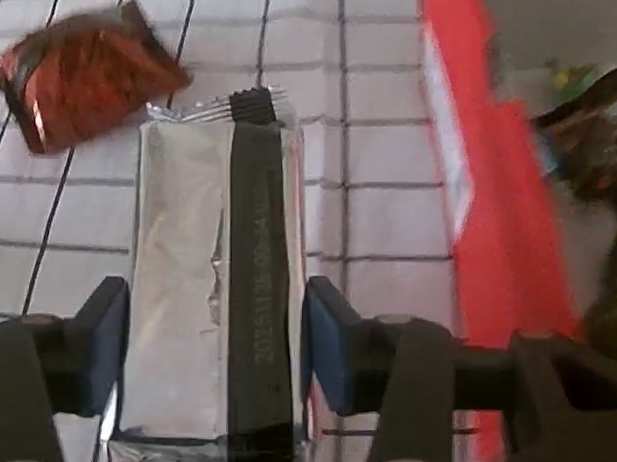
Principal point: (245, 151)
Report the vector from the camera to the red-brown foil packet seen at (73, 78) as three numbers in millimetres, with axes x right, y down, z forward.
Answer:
-71, -30, 310
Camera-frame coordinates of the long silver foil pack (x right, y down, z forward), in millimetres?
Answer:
-2, 45, 110
